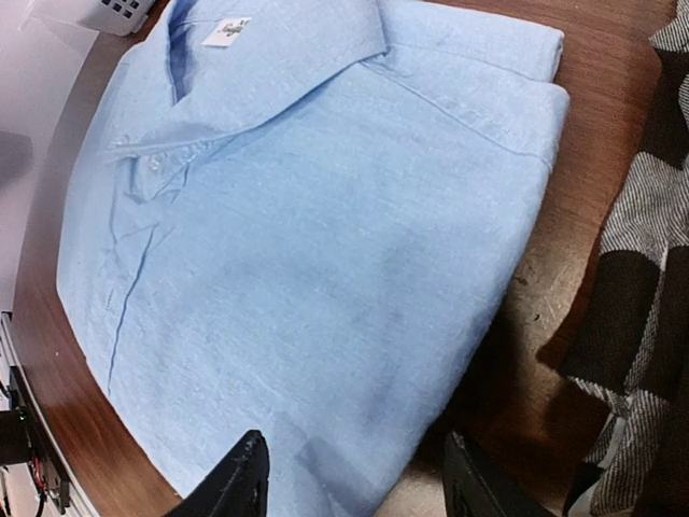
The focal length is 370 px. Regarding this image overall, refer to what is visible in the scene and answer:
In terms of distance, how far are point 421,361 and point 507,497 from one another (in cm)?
4.1

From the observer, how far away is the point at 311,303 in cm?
10.6

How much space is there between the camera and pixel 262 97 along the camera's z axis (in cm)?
11.6

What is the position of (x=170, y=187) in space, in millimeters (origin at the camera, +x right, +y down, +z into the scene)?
(-75, -29, 138)

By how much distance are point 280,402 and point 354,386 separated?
25mm

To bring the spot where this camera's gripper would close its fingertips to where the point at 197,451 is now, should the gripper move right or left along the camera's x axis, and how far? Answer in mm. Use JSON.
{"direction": "left", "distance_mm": 57}

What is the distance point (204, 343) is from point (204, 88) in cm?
9.9

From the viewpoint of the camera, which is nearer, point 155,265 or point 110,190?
point 155,265

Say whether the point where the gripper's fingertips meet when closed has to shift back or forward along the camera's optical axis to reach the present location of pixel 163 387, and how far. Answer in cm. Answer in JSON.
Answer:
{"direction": "forward", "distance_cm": 3.0}

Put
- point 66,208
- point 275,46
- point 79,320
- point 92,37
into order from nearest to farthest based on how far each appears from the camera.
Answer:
point 275,46, point 79,320, point 66,208, point 92,37

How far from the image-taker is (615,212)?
0.297ft

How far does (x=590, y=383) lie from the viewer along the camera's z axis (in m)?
0.068

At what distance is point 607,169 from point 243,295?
0.127 m

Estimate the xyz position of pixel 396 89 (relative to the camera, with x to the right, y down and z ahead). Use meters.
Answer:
(0.015, -0.054, 0.110)

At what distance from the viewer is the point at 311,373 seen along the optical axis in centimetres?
10.2

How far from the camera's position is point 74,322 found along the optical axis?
0.168 m

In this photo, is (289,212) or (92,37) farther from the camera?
(92,37)

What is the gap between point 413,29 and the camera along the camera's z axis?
0.115 m

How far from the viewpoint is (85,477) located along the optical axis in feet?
0.705

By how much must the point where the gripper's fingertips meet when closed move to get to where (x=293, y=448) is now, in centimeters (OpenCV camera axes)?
(-1.9, 0.4, 0.7)

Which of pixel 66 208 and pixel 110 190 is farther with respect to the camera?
pixel 66 208

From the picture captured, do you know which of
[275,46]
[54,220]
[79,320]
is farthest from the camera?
[54,220]

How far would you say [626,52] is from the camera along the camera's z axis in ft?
0.309

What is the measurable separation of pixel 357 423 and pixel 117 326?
11.4cm

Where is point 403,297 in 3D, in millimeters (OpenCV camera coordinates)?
(14, 11, 97)

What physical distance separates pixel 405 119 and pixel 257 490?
11.5 cm

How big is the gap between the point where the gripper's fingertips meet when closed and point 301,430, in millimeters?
18
